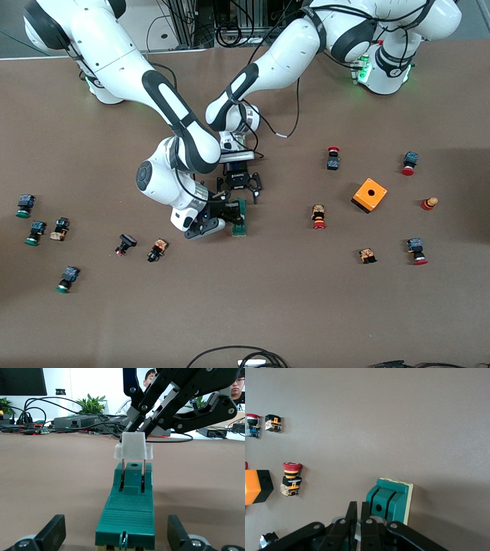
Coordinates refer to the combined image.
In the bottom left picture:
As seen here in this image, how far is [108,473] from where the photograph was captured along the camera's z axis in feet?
0.999

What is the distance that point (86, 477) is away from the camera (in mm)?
290

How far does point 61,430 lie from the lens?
27.44 inches

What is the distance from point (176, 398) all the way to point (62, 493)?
7.28 inches

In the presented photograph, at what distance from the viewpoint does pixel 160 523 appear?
0.578 feet

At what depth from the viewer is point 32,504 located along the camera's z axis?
21.2 cm

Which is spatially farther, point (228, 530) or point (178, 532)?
point (228, 530)

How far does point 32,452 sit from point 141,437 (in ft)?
1.165

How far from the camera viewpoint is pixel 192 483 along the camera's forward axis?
10.37 inches

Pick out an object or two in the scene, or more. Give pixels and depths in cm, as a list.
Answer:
- white lever [133, 446]: 16.8 cm

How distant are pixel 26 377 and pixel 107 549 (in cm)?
88.5

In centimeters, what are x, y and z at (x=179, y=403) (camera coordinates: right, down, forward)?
(5.8, -5.7, 17.4)

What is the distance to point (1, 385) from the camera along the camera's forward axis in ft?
2.664

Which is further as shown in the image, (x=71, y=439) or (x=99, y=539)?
(x=71, y=439)

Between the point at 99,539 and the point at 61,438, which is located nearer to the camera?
the point at 99,539

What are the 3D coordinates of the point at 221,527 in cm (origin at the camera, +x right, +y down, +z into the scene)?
(9.9, 6.8, 16.8)

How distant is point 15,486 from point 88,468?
117mm

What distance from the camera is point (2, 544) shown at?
153 mm
